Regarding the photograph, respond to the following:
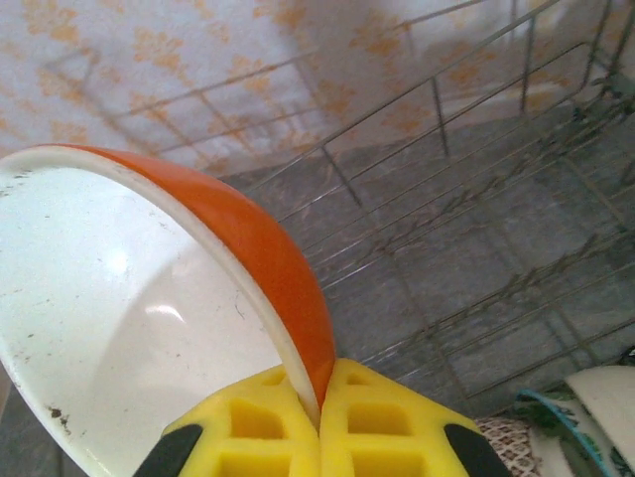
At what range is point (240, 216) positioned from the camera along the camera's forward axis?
8.4 centimetres

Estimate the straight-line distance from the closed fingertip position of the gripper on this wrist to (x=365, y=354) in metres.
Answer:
0.344

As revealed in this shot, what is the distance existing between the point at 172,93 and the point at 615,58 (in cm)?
44.5

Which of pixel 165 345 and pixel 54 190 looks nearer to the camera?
pixel 54 190

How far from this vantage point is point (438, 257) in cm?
43.0

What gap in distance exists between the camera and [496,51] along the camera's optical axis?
37.8 cm

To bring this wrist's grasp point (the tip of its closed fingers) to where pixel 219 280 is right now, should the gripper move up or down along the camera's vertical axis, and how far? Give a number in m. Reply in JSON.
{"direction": "up", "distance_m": 0.020}

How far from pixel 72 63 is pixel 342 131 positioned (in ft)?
1.006

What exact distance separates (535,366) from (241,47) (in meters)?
0.415

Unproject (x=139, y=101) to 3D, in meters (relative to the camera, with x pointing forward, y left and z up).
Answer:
(0.459, 0.217, 0.159)

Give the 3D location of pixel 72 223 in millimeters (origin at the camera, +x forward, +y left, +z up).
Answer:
(114, 74, 4)

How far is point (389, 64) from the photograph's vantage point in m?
0.397

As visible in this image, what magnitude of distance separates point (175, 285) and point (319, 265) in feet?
1.153

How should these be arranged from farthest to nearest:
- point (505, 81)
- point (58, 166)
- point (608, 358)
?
point (505, 81) > point (608, 358) > point (58, 166)

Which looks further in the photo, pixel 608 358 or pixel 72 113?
pixel 72 113

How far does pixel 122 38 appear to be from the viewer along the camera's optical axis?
0.377m

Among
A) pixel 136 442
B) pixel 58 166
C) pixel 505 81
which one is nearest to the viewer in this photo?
pixel 58 166

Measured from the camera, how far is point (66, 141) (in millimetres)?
535

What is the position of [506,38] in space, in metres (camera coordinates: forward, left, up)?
(0.365, -0.176, 0.187)

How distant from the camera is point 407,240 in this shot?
1.479ft

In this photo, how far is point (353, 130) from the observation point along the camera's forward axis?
49.6 centimetres

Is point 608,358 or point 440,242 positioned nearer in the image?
point 608,358

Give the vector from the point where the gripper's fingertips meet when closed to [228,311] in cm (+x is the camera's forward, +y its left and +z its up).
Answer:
(3.7, 3.2, 1.0)

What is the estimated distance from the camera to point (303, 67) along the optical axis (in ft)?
1.327

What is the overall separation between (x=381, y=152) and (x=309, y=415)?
0.468 metres

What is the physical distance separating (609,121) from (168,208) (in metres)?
0.487

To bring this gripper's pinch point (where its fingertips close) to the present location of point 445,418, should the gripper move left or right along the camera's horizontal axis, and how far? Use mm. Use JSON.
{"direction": "right", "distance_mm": 21}
